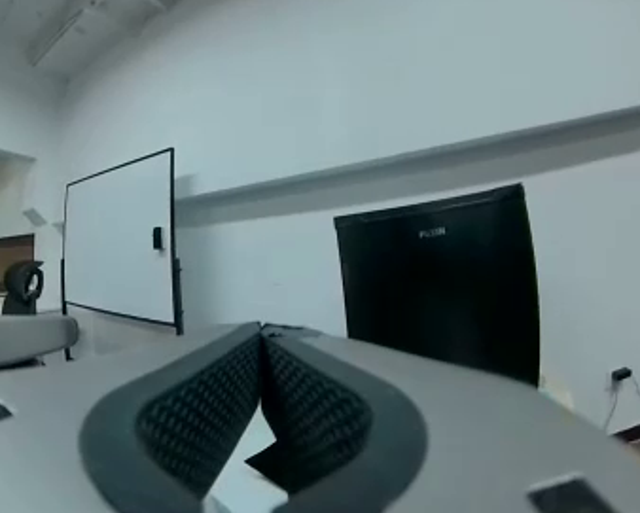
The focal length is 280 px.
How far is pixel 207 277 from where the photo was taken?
4.989ft

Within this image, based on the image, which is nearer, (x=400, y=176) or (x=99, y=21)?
(x=400, y=176)

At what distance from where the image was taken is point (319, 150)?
3.711 ft

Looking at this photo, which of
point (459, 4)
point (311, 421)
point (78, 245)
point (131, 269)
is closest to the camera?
point (311, 421)

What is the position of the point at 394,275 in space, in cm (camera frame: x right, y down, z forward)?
(15.2, 4.1, 60.2)

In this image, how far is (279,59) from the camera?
3.767 feet

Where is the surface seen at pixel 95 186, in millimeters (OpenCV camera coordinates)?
(-1418, -385, 1425)

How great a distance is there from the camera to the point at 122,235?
1.337 m

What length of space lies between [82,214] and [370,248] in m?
1.894

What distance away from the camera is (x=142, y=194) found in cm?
127.1

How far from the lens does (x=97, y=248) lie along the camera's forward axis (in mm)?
1425

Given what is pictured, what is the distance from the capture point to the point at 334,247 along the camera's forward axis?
1.286m

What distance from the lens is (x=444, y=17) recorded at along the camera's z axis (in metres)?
0.909

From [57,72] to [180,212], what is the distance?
2.417 m

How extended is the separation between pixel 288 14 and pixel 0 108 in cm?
278.4

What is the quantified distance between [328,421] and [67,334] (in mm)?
177

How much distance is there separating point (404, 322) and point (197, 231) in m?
1.290

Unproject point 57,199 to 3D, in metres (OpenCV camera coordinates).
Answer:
(-2.512, -0.417, 2.013)

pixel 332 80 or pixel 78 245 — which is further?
pixel 78 245

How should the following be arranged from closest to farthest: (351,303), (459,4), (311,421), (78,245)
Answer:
(311,421), (351,303), (459,4), (78,245)

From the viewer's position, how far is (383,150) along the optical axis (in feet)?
3.462

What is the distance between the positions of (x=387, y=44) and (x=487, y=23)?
1.424 ft

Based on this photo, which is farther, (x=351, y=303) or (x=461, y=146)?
(x=461, y=146)
